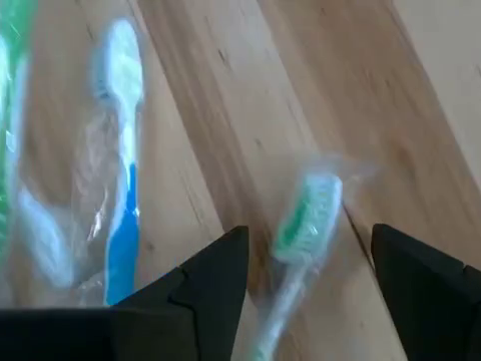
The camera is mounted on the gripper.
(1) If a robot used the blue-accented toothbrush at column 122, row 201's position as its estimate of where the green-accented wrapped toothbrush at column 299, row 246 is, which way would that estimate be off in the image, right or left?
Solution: Left
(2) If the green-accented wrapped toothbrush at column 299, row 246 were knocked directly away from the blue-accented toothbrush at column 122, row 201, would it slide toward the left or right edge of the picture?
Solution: Right
